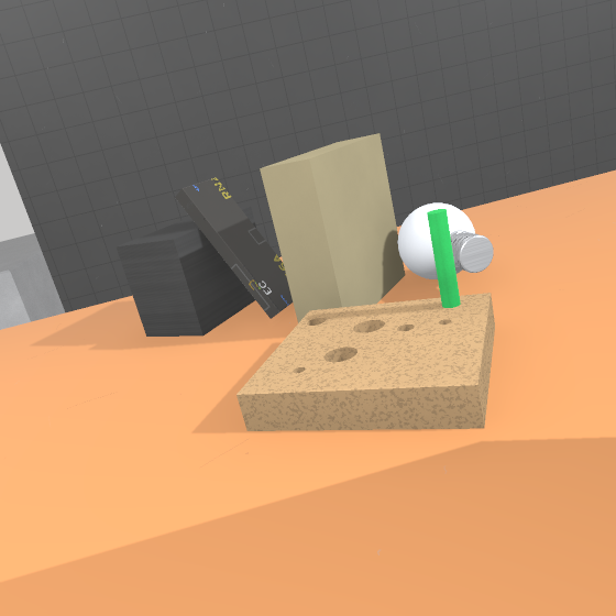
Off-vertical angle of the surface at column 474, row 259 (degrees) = 0
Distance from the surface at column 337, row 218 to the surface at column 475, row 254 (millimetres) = 95
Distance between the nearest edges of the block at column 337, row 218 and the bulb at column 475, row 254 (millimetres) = 5
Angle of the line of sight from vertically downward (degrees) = 72
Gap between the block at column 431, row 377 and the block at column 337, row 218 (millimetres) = 8
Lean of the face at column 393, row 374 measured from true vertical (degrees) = 90
